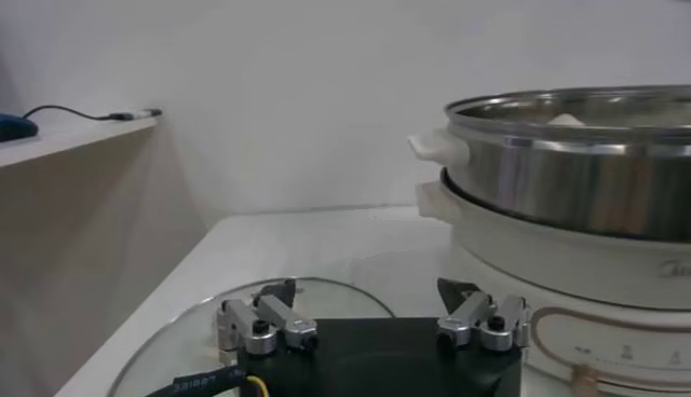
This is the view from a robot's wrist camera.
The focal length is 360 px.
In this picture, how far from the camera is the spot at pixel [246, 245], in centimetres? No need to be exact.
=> Roughly 59cm.
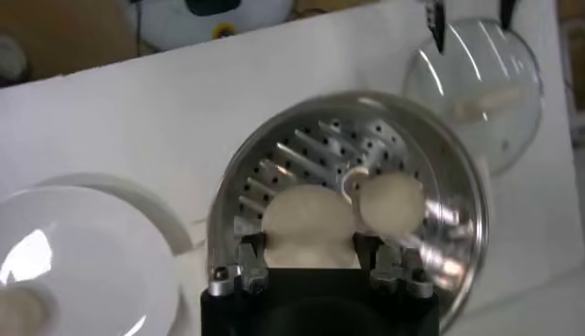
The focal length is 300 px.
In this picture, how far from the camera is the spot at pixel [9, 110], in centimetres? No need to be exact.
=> Roughly 42cm.
